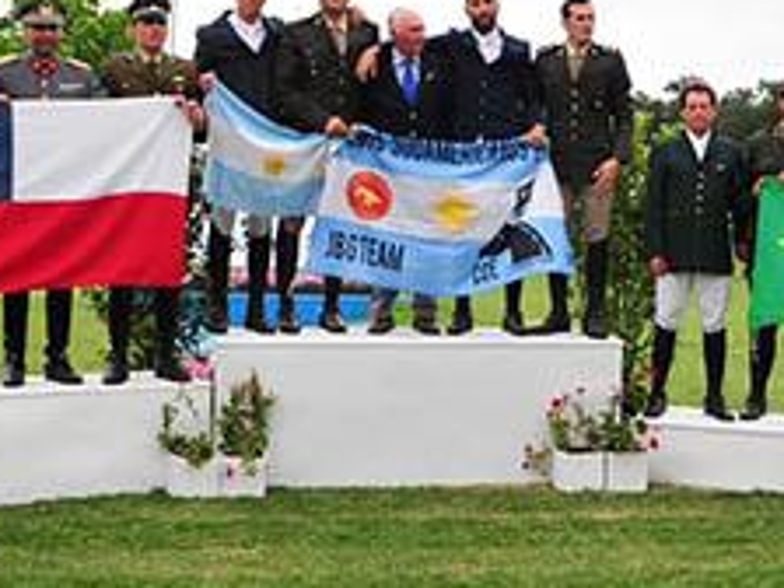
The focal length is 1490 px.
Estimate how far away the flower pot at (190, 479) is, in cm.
768.8
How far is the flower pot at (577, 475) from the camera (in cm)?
799.2
